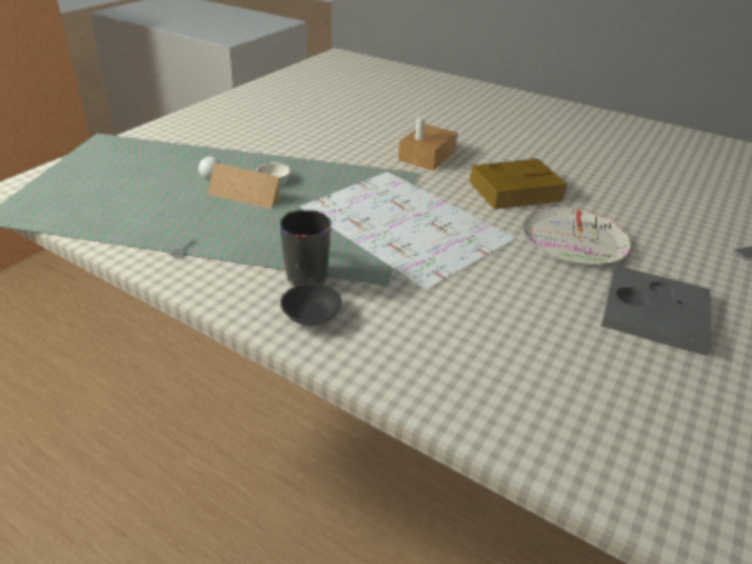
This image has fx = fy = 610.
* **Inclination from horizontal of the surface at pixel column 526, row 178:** 2°
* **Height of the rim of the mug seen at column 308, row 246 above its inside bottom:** 9.0cm
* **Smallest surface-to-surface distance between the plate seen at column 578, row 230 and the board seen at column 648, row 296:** 1.1cm
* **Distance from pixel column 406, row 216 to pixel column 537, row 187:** 23.7cm
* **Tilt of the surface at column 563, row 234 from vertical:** 90°
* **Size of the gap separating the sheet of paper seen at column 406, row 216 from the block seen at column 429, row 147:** 5.9cm
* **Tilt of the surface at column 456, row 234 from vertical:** 90°
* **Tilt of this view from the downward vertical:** 53°
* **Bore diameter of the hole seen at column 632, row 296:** 4.4cm
